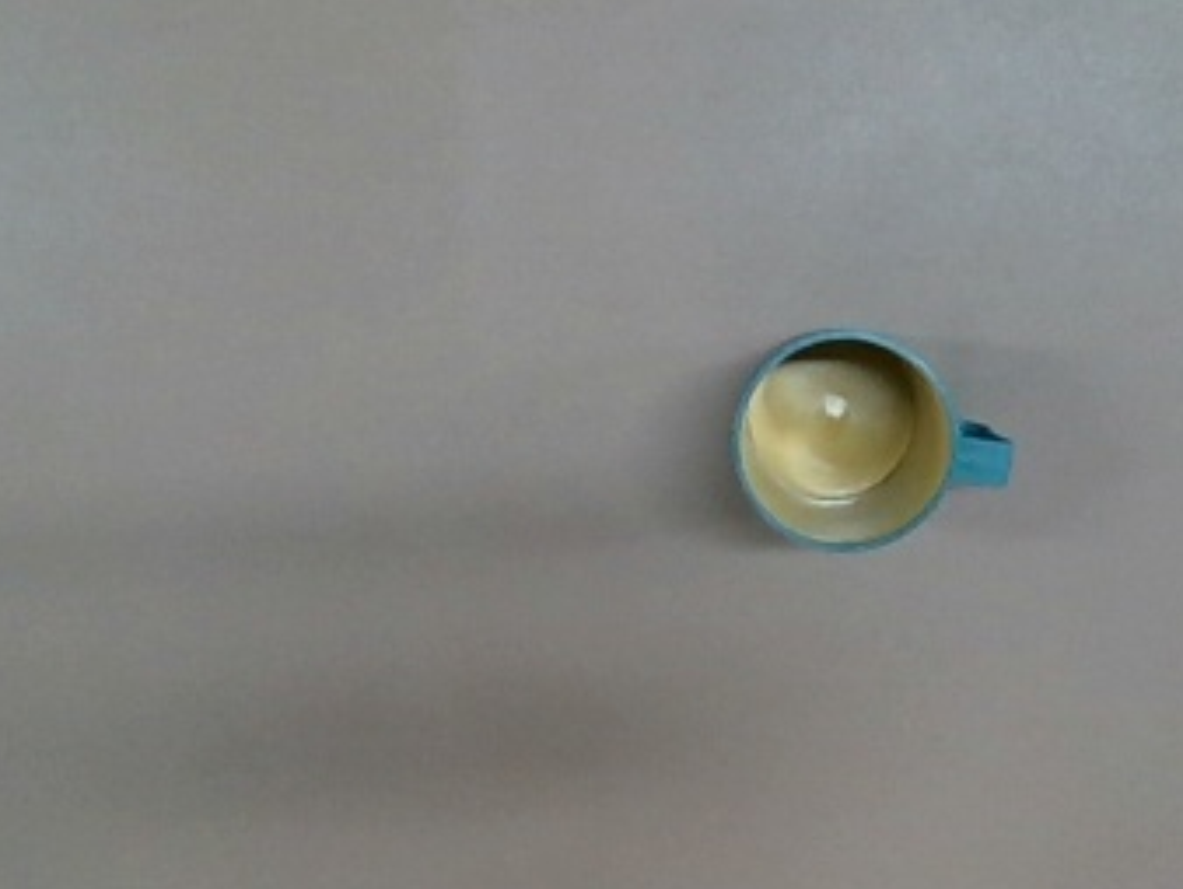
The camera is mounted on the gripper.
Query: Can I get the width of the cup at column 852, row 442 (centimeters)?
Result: 9.7 centimeters
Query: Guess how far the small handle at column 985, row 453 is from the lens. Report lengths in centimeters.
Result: 55.5 centimeters
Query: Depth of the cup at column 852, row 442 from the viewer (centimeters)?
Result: 58.7 centimeters
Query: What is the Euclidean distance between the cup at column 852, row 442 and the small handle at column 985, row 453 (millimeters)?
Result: 61 millimeters
